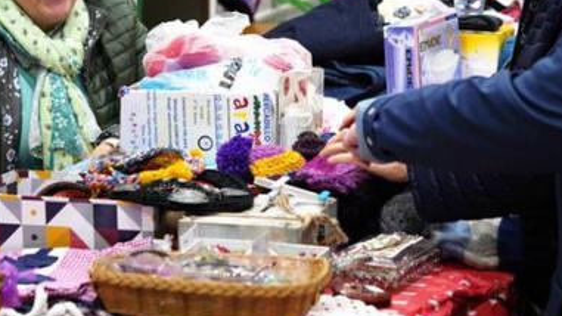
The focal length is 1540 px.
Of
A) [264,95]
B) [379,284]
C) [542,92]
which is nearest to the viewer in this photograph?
[542,92]

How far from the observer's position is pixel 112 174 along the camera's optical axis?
113 inches

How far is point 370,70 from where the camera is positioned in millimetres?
3694

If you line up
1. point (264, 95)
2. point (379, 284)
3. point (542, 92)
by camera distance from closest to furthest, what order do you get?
point (542, 92) < point (379, 284) < point (264, 95)

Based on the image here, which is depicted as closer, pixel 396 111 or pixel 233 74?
pixel 396 111

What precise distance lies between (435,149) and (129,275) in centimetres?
48

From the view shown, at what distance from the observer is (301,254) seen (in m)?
2.51

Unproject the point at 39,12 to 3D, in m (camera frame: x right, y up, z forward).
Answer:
(-0.55, 0.33, 3.51)

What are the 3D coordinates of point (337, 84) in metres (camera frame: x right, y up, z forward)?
(0.13, 0.18, 3.69)

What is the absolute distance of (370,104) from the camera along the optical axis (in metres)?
2.40

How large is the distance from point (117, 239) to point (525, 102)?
888mm

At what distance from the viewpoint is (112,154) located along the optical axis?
3100 mm

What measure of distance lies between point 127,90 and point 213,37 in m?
0.29

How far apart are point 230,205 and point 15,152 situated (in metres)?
0.90

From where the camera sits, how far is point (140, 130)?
311cm

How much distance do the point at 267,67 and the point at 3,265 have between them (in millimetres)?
941

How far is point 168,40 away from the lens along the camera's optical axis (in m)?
3.32

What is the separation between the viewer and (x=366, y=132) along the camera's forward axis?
2.36m

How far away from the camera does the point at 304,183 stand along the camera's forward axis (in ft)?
9.36

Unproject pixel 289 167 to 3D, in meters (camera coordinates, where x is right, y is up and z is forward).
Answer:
(0.02, -0.02, 2.98)

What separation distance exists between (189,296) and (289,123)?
38.8 inches

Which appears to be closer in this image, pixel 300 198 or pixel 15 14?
pixel 300 198

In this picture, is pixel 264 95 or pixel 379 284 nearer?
pixel 379 284
